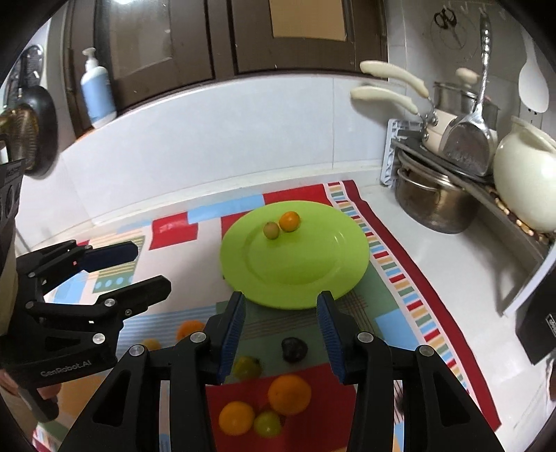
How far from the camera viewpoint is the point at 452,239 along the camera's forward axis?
0.311 meters

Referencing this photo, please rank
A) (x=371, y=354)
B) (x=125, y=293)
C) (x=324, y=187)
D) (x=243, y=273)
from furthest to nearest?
(x=324, y=187) → (x=243, y=273) → (x=125, y=293) → (x=371, y=354)

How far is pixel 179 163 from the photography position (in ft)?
1.162

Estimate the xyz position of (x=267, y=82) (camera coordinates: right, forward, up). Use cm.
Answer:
(-2.4, 29.4, 26.9)

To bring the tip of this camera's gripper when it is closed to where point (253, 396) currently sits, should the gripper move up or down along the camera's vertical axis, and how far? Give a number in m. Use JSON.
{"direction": "down", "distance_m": 0.122}

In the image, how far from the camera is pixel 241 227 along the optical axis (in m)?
0.348

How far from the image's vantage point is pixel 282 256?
310mm

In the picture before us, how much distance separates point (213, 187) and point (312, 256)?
0.786ft

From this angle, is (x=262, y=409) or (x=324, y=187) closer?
(x=262, y=409)

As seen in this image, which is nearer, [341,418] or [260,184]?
[341,418]

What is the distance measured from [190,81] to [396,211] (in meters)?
0.485

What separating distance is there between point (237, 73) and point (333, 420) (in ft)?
1.782

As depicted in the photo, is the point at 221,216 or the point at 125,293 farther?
the point at 221,216

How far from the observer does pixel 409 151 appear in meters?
0.320

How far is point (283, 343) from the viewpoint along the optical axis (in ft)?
0.658

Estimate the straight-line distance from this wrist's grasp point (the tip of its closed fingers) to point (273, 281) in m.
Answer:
0.150

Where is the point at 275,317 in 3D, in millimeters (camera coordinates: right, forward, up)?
(-7, 242, -93)

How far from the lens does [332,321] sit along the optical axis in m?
0.090

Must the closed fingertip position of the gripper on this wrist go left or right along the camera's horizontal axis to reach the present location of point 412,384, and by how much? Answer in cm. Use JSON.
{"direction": "right", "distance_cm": 4.8}

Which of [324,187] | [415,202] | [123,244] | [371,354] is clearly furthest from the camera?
[324,187]

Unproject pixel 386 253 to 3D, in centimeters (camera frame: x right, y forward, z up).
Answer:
(16.4, 30.4, -2.2)

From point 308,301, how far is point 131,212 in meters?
0.410

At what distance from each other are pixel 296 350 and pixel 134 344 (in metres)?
0.215

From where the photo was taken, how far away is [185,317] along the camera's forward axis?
0.807ft

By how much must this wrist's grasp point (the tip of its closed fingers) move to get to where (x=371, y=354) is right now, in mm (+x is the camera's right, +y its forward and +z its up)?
(32, -63, -6)

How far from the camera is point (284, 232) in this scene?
0.347m

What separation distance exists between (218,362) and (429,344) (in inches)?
9.69
